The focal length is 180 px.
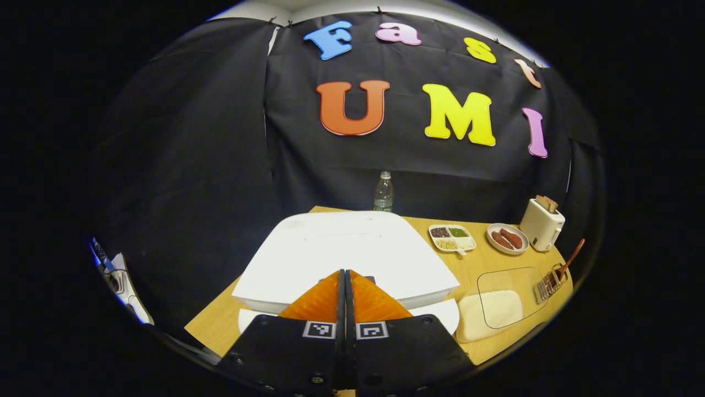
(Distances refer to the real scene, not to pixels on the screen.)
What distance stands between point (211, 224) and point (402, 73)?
108.4 cm

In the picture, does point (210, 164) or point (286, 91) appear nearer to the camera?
point (210, 164)

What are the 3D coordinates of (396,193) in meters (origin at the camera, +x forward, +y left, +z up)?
(0.723, -0.187, 0.045)

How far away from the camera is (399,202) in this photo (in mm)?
737

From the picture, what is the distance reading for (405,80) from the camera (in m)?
0.533

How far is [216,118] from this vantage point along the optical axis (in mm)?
470

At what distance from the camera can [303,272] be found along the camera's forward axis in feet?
0.608

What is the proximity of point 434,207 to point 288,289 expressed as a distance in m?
0.714

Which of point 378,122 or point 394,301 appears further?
point 378,122

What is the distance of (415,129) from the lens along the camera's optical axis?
1.997 ft

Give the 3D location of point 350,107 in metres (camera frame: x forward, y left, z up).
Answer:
(0.623, 0.010, 0.444)

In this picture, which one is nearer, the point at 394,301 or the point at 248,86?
the point at 394,301

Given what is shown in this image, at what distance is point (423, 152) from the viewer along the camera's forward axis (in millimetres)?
638

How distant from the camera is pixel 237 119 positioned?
561 millimetres

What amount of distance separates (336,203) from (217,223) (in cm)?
55.7

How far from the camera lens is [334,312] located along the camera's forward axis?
0.284 feet

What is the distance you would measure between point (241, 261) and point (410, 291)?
878mm
